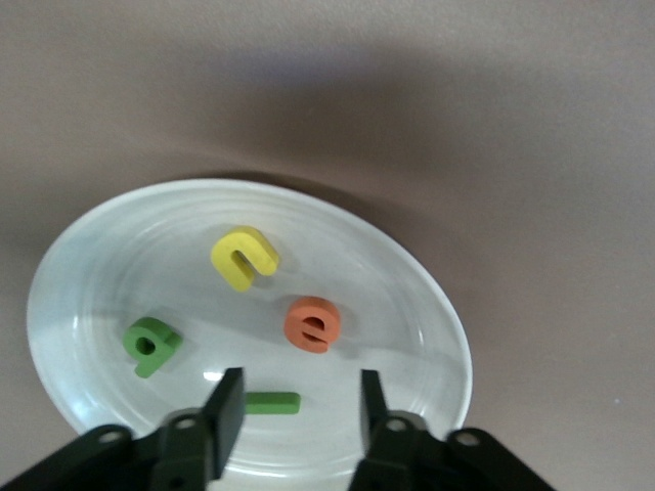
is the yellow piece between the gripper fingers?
No, it's farther up, near the far side of the plate.
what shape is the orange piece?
like a lowercase e
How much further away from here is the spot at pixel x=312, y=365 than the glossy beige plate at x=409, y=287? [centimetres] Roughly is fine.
3 cm.
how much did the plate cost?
can't tell from the photo
